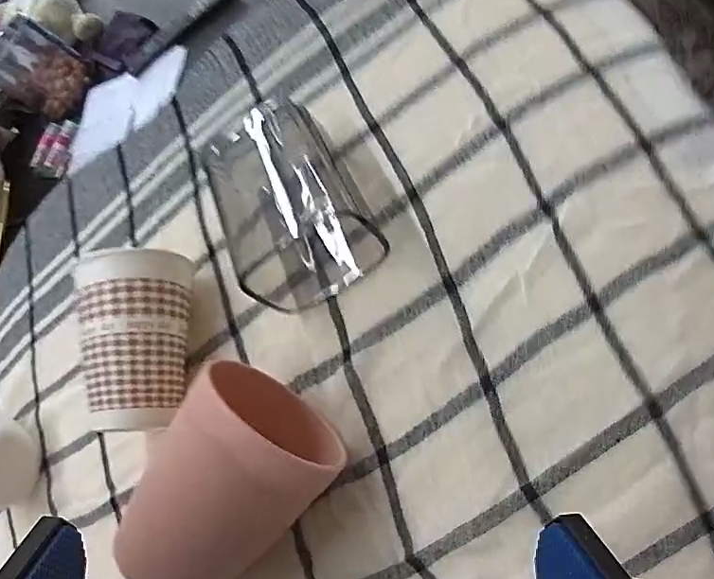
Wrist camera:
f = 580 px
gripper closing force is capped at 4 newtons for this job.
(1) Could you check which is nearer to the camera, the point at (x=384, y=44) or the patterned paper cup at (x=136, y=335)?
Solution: the patterned paper cup at (x=136, y=335)
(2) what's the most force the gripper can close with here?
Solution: the closing force is capped at 4 newtons.
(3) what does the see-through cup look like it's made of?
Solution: clear plastic or glass
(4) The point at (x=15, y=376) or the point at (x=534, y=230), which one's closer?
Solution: the point at (x=534, y=230)
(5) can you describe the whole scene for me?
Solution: a few cups, including a pink one, a see-through one and a gingham-patterned one, are on a cream cloth with dark grid lines. some clutter, including white paper-like sheets, is in the top left corner. the tips of a gripper show at the bottom edges.
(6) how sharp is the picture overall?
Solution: it's a bit soft and blurry, though the main objects are still easy to make out.
